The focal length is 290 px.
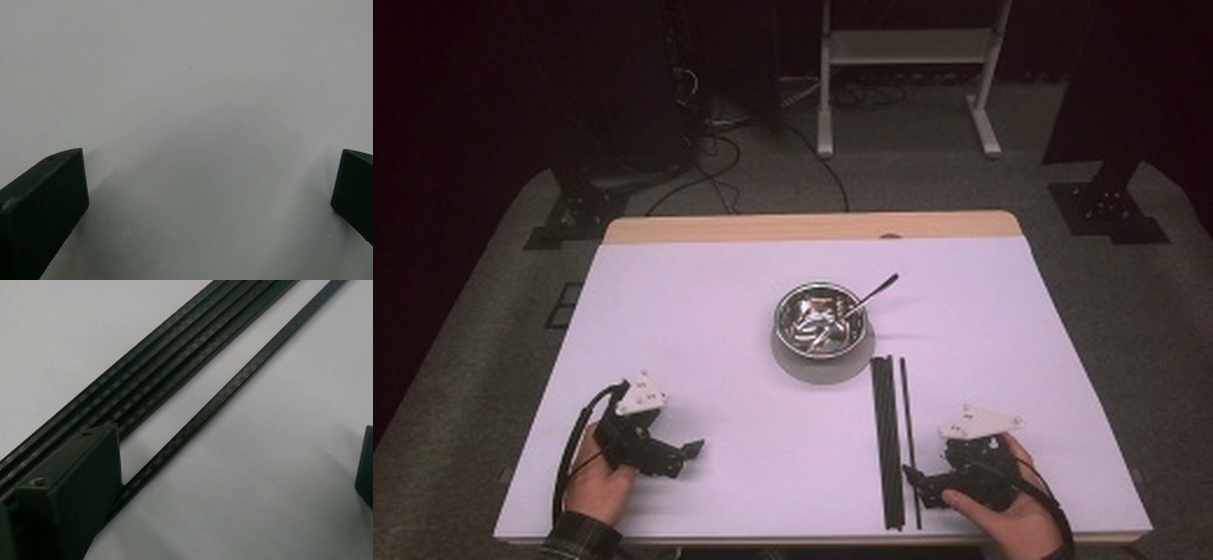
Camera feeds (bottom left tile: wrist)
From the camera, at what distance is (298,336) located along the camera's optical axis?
0.125 meters

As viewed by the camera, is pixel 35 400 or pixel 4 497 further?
pixel 35 400

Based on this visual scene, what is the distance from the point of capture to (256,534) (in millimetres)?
93

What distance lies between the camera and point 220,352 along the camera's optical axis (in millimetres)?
123

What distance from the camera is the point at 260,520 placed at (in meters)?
0.095

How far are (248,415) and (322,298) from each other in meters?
0.073

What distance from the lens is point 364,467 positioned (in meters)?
0.088

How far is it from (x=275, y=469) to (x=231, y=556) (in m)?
0.033

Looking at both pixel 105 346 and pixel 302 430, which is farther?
pixel 105 346

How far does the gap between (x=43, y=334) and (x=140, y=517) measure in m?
0.092

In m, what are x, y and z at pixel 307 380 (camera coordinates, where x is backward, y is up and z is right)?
(-0.115, 0.016, 0.049)

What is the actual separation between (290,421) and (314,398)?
0.050 feet

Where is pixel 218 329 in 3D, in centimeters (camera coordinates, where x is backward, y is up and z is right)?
(-12.4, 3.9, 1.4)

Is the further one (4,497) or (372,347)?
(372,347)

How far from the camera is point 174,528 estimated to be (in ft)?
0.314

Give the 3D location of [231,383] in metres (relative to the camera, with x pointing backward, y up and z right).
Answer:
(-0.117, 0.015, 0.018)

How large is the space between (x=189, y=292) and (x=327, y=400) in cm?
8.1

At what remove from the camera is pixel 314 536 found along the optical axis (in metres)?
0.091

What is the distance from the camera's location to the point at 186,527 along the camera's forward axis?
95 mm

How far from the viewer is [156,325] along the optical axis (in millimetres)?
132
